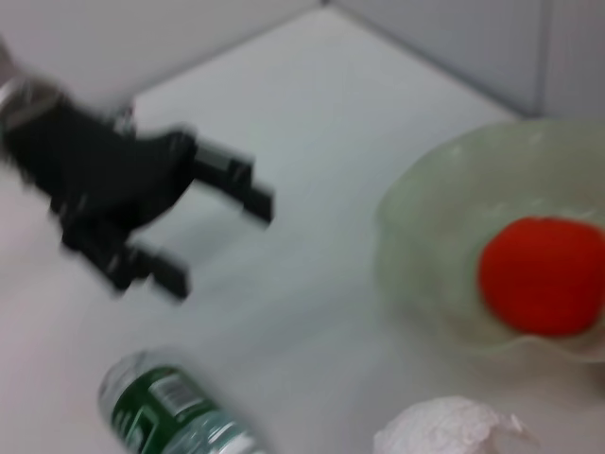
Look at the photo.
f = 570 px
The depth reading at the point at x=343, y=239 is 49 centimetres.
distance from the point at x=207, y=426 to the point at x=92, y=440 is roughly 13 centimetres
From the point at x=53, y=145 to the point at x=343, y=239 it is 25 centimetres.
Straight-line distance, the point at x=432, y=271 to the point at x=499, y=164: 11 centimetres.
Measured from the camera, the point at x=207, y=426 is 34 centimetres away.
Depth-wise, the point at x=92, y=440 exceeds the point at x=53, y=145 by 10 centimetres.
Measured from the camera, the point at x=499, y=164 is 46 centimetres away.
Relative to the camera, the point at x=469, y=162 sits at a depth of 46 centimetres.
